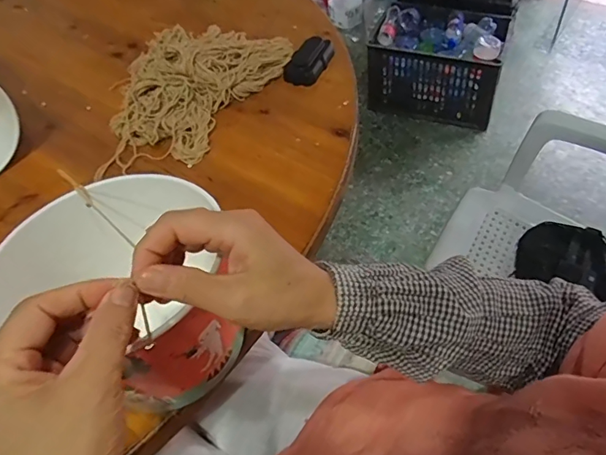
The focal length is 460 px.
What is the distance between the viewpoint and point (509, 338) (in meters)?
0.335

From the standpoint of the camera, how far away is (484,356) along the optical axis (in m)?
0.341

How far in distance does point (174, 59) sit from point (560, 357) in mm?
583

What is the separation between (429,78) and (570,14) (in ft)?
3.582

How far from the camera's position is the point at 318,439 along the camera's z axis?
19.07 inches

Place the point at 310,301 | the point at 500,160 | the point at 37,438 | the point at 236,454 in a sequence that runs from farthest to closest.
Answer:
the point at 500,160, the point at 236,454, the point at 310,301, the point at 37,438

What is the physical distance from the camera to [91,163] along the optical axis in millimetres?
621

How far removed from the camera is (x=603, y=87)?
175.3 centimetres

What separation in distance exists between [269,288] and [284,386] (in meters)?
0.345

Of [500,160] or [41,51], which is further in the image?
[500,160]

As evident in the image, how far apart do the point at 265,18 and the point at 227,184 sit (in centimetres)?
41.3

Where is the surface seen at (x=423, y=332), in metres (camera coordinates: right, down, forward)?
(0.084, 0.073, 0.310)

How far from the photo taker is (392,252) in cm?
139.4

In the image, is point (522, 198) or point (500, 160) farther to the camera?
point (500, 160)

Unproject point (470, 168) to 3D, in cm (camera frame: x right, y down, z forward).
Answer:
(59.6, -20.7, 154.2)

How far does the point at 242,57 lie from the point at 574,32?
2014 mm

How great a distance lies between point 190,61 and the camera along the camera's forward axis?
2.106ft

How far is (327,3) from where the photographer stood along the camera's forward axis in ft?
6.722

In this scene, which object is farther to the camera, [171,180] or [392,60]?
[392,60]

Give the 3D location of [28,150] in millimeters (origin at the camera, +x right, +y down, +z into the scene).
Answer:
(-353, -101, 659)

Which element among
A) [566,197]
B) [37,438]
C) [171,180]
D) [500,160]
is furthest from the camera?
[500,160]

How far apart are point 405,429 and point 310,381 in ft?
0.527

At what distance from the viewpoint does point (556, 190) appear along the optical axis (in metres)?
1.434
